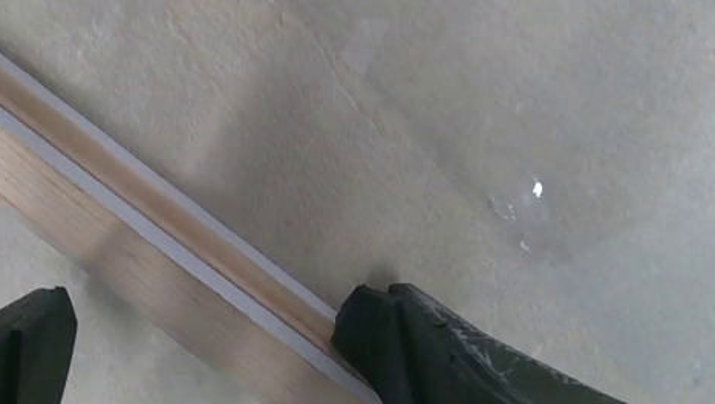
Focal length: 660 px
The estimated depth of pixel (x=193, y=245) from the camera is 14.5 centimetres.
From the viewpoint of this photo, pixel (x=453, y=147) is 14.4 centimetres away.
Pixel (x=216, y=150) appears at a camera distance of 14.2 centimetres.
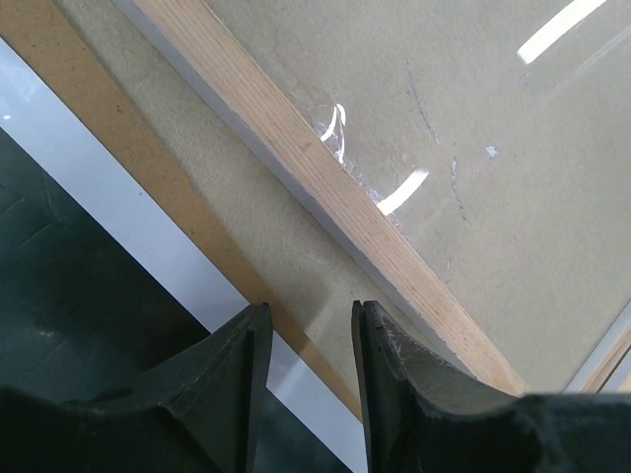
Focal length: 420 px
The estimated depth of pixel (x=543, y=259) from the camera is 20.3 centimetres.
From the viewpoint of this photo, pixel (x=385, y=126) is 16.3 centimetres away.
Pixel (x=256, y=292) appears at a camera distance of 15.2 centimetres.
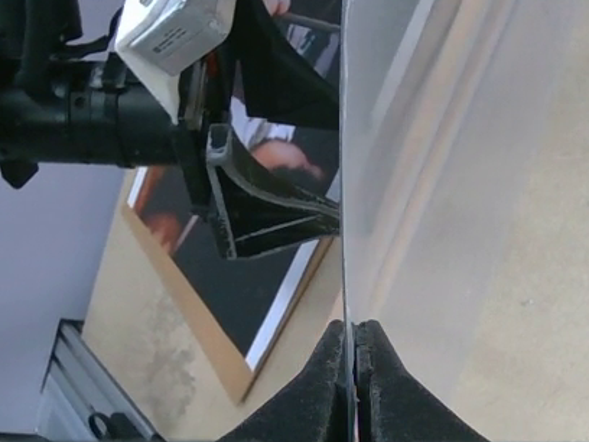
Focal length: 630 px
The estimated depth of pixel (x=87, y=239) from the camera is 75.6 centimetres.
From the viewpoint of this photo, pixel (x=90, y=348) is 70.5 centimetres away.
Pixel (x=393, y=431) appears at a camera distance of 8.0 centimetres.
